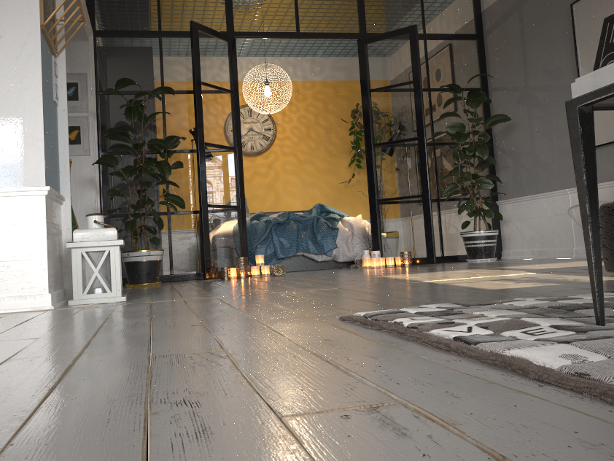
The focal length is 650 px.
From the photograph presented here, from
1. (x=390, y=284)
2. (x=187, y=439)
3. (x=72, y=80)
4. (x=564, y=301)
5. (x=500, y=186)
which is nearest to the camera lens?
(x=187, y=439)

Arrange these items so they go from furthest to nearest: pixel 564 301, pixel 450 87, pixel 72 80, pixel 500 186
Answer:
1. pixel 500 186
2. pixel 450 87
3. pixel 72 80
4. pixel 564 301

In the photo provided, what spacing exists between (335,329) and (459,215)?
5.26 metres

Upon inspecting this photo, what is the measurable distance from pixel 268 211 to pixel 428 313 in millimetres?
7330

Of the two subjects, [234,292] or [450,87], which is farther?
[450,87]

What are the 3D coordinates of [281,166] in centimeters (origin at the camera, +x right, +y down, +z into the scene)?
(-36, -89, 897)

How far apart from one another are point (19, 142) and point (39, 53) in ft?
1.49

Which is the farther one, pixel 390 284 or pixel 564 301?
pixel 390 284

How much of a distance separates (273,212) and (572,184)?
424cm

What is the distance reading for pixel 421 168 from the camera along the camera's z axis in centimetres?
616

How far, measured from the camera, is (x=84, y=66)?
225 inches

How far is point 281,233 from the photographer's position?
6.67 metres

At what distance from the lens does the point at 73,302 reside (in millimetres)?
3293

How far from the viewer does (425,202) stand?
20.2ft

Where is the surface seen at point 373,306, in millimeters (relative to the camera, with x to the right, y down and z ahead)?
(224, 256, 2195)

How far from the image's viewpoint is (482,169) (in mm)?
6456

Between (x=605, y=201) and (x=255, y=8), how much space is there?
3.66m

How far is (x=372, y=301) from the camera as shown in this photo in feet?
7.89

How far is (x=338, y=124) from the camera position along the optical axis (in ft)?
30.2

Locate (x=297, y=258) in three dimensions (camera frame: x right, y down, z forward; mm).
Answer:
(-104, 291, 6759)

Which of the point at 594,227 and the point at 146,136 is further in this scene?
the point at 146,136

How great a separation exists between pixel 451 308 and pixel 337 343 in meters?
0.46

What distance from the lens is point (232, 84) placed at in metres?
6.11
